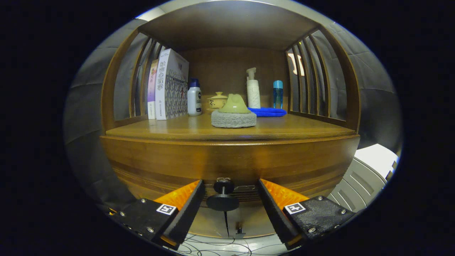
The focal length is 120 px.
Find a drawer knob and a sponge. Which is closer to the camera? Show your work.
Drawer knob: pixel (223, 200), depth: about 10.5 cm
Sponge: pixel (233, 111), depth: about 17.2 cm
Depths: 10.5 < 17.2
Closer to the camera: drawer knob
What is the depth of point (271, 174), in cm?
14.1
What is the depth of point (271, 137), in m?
0.137
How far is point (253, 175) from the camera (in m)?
0.140
